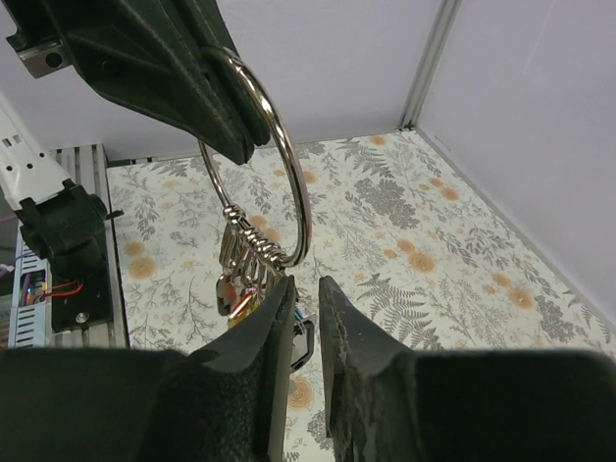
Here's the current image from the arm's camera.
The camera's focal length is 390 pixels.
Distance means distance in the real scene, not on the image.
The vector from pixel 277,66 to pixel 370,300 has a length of 0.505m.
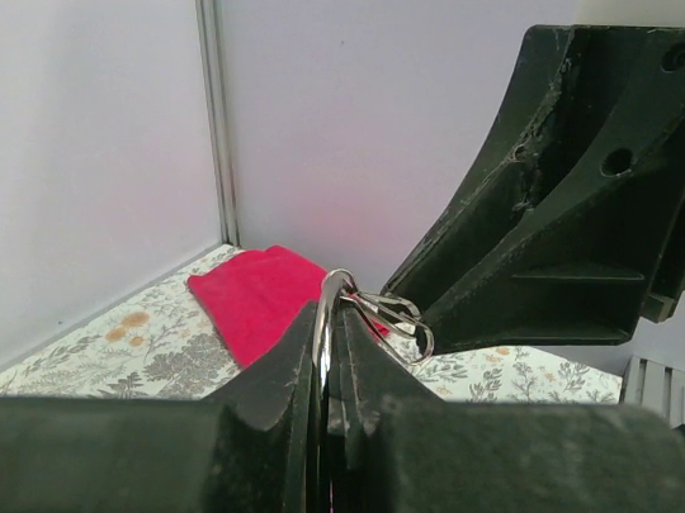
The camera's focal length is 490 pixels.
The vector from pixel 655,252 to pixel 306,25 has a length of 0.697m.
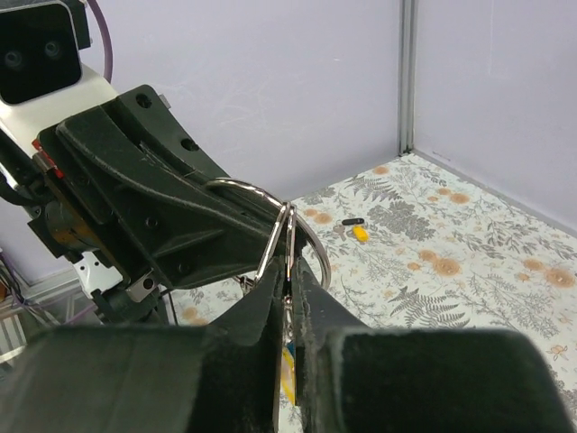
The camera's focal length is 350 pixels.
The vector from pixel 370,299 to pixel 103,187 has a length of 0.508m.
